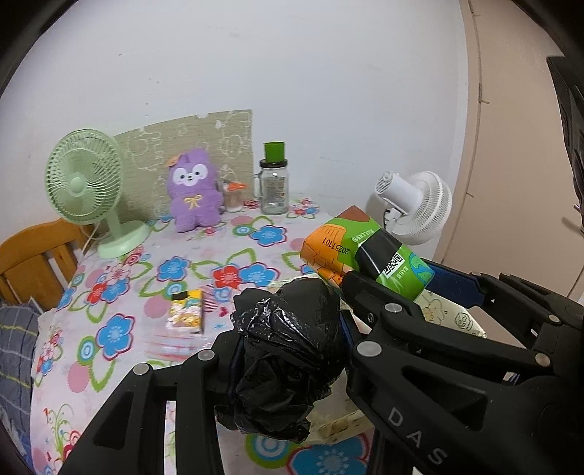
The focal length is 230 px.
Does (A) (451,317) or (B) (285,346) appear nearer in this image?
(B) (285,346)

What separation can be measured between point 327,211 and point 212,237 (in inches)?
18.02

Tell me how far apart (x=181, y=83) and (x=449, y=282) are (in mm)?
688

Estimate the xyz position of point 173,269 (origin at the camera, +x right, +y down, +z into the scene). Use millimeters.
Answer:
(-237, 28, 395)

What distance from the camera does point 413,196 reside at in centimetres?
66.6

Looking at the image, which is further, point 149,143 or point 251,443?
point 149,143

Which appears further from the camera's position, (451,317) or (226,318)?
(226,318)

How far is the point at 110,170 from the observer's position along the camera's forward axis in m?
0.312

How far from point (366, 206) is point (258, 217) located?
1.615ft

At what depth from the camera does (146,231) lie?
50.0 centimetres

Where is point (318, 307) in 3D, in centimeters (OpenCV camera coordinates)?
(1.0, 2.2, 9.4)

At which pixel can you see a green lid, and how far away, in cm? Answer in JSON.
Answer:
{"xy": [274, 152], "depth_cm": 50.0}

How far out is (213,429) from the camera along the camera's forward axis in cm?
4.6

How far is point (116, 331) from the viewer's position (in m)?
0.261

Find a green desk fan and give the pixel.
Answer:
(88, 185)

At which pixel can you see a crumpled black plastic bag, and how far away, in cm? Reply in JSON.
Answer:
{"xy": [288, 365], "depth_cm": 7.6}

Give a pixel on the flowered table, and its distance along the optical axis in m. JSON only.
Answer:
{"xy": [120, 335], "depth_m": 0.256}

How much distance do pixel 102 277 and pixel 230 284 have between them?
0.320m

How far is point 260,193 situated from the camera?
556 mm

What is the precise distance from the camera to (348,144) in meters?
0.688

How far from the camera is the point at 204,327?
0.290 metres

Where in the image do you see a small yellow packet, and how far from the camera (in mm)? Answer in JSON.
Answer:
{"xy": [186, 314], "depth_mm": 277}
